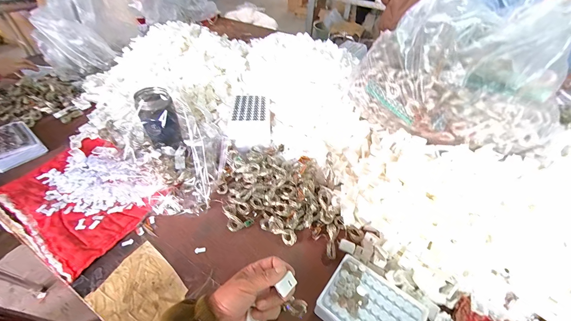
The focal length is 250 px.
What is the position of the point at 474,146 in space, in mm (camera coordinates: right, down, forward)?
(327, -24, 426)

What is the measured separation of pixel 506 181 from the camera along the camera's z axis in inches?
15.98

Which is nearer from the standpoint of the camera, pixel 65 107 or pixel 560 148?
pixel 560 148

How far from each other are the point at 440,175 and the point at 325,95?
12.24 inches

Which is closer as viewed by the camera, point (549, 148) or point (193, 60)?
point (549, 148)

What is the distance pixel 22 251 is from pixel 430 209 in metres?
1.44

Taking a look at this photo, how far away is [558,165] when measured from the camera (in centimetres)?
42.2

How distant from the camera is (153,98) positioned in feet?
1.59

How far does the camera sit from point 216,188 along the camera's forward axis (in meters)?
0.51

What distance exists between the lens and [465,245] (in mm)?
399

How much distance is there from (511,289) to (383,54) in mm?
442

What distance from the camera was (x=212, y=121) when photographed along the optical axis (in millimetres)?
648

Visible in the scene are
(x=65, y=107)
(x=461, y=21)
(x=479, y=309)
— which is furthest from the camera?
(x=65, y=107)

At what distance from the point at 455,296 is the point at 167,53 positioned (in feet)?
2.71

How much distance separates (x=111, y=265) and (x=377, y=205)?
17.90 inches

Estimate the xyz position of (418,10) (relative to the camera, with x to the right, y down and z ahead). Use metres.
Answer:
(0.314, -0.353, 0.581)

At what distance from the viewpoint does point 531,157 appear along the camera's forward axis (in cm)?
44.1

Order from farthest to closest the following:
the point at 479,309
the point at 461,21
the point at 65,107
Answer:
the point at 65,107 → the point at 461,21 → the point at 479,309

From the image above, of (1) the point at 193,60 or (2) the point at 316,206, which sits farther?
(1) the point at 193,60

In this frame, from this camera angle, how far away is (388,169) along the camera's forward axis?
1.493 ft

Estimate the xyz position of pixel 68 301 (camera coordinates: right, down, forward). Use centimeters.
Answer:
(-85.5, 55.3, 97.2)

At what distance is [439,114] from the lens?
405 millimetres

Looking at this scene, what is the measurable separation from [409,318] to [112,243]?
1.568ft
